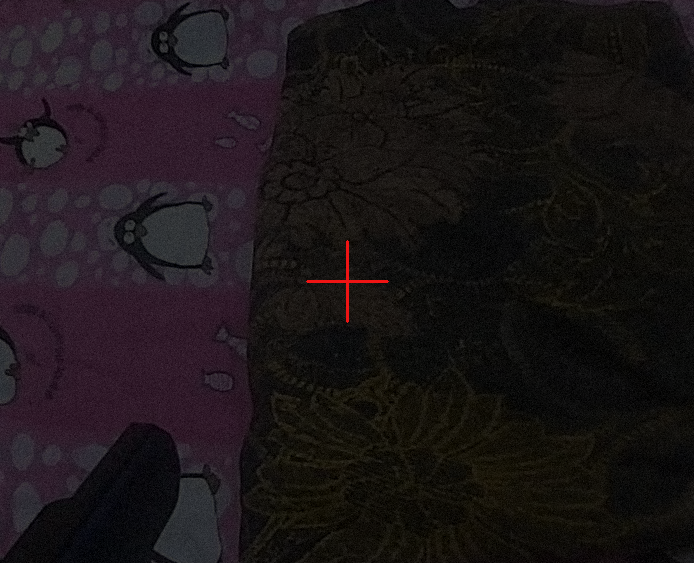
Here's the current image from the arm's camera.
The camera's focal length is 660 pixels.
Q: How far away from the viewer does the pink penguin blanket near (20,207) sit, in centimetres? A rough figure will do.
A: Somewhere near 33 cm.
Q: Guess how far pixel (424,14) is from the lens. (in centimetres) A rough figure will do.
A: Roughly 33 cm.
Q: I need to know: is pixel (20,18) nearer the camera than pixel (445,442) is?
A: No.
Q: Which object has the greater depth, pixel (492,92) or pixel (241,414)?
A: It's pixel (492,92).
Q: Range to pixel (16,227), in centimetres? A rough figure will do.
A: Approximately 32 cm.
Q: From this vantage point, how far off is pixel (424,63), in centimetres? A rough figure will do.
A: Pixel (424,63) sits about 32 cm away.
